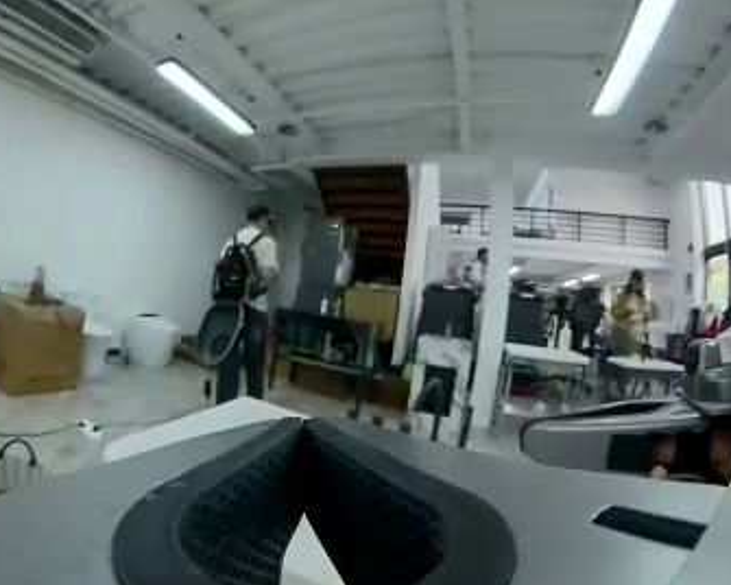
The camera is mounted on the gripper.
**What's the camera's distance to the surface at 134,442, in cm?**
76 centimetres

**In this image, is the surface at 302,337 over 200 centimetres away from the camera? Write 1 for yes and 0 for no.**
1

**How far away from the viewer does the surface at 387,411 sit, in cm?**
317 centimetres

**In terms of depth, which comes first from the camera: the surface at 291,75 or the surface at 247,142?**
the surface at 291,75

